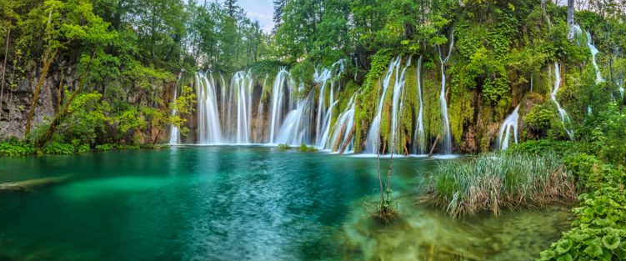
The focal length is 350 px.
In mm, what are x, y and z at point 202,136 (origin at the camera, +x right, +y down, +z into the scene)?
(-8941, 468, 27337)

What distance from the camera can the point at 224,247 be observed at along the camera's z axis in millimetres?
5314

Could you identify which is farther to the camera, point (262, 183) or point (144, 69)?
point (144, 69)

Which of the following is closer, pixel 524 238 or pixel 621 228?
pixel 621 228

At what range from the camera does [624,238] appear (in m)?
3.54

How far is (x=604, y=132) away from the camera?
719 centimetres

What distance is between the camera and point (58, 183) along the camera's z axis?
9.48 m

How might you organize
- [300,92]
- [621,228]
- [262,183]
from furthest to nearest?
[300,92] > [262,183] > [621,228]

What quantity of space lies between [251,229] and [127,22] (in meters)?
22.6

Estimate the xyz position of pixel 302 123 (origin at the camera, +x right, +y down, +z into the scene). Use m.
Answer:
(-0.79, -0.48, 24.79)

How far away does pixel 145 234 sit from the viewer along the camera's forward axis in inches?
225

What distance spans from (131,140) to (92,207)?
16465 millimetres

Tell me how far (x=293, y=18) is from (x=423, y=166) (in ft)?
54.8

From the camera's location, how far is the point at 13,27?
17115mm

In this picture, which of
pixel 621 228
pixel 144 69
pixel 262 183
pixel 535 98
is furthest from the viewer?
pixel 144 69

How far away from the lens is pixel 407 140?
662 inches

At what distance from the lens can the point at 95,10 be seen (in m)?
20.7

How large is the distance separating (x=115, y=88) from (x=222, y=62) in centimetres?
1828

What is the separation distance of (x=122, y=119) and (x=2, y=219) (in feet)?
49.1

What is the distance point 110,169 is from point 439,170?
1124 centimetres

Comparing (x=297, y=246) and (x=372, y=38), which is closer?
(x=297, y=246)

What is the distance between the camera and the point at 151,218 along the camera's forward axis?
6693mm

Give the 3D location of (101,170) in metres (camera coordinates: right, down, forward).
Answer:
(-7.70, 1.45, 12.12)
